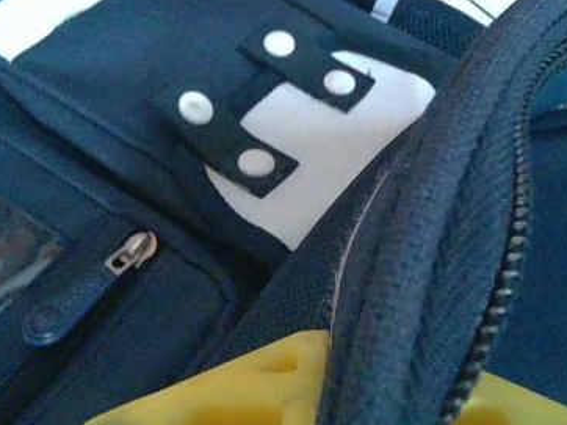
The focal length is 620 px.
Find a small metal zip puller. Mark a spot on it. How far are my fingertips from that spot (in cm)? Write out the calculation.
Where the fingertips would meet: at (341, 366), depth ≈ 9.4 cm
Small metal zip puller: at (50, 317), depth ≈ 18.7 cm
Forward = object depth - fingertip depth = 18.7 - 9.4 = 9.3 cm
Right of the fingertips ≈ -8.7 cm
Down from the fingertips ≈ 2.0 cm
Total distance = √(forward² + right² + down²) = √(9.3² + (-8.7)² + 2.0²) = 12.9 cm
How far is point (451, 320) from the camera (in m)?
0.062
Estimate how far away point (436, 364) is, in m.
0.060
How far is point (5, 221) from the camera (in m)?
0.213
